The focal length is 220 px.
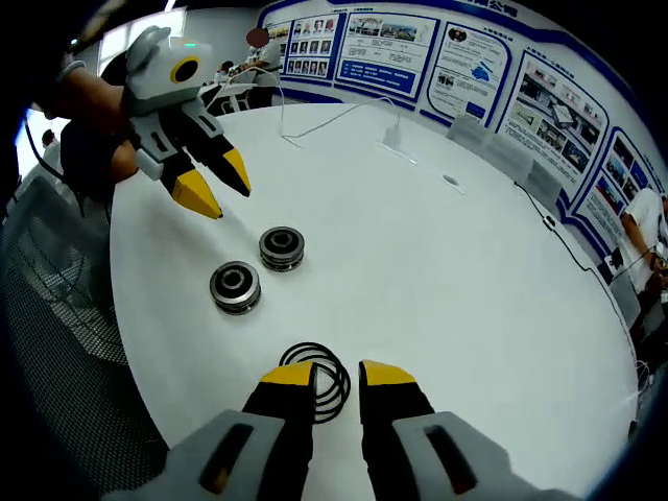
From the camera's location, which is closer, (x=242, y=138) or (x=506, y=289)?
(x=506, y=289)

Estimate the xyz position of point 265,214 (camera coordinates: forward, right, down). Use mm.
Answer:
(243, -84, -51)

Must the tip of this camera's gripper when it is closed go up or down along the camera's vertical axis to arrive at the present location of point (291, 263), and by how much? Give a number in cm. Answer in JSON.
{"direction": "up", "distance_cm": 5.7}

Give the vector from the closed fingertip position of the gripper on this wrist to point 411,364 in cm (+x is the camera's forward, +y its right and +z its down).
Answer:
(3.0, 5.5, 2.4)

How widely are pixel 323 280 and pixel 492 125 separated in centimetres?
211.4

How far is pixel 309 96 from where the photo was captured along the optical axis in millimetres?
2481

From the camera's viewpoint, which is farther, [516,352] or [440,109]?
[440,109]

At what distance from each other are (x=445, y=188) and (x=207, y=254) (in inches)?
16.79

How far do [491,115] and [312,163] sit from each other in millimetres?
1961

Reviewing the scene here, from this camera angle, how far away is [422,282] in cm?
21.6

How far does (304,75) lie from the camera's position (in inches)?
90.47

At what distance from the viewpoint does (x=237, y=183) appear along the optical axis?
0.173 meters

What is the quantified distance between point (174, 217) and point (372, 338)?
0.261 m

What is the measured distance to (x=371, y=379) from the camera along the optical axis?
9.2 cm

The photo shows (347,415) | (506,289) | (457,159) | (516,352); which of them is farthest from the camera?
(457,159)

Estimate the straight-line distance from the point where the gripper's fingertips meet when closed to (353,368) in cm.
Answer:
3.1

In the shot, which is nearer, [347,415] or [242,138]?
[347,415]

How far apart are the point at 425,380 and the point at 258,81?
243.9 cm

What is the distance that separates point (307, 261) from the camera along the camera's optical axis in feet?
0.685

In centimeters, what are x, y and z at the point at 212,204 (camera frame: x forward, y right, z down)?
(14.7, -9.7, -4.2)

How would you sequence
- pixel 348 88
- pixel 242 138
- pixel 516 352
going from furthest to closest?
pixel 348 88 → pixel 242 138 → pixel 516 352

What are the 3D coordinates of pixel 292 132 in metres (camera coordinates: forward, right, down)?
(0.462, -0.109, -0.304)

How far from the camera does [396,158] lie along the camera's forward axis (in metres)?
0.448

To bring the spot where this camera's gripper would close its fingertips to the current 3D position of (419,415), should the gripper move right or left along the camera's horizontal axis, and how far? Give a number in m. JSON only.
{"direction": "right", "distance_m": 0.026}

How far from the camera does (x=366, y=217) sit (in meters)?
0.272

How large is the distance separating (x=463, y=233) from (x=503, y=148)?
2.606ft

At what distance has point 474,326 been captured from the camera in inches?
7.40
